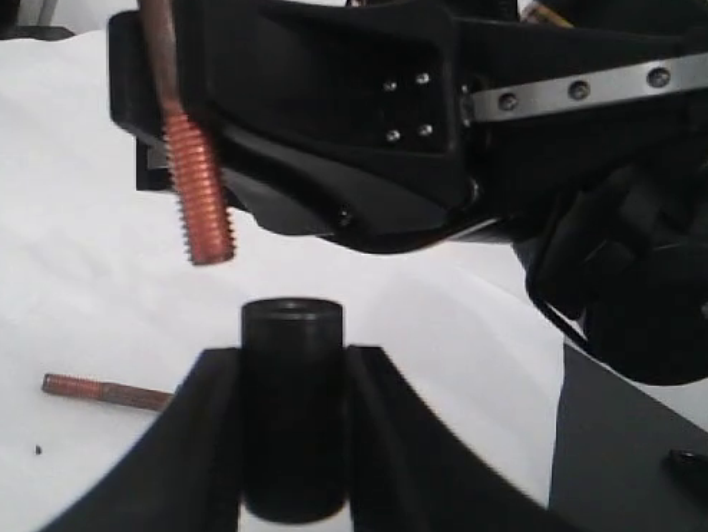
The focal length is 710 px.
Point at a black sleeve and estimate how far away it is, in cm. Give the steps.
Pixel: (293, 336)
Opposite edges: (290, 298), (296, 523)
Span in pixels = √((296 − 290)² + (523 − 298)²) = 225 px
Physical span ≈ 3.3 cm
Depth = focal length × physical span ÷ span in pixels = 710 × 3.3 ÷ 225 = 10.4 cm
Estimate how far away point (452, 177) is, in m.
0.14
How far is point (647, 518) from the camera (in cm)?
46.1
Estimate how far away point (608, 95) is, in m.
0.14
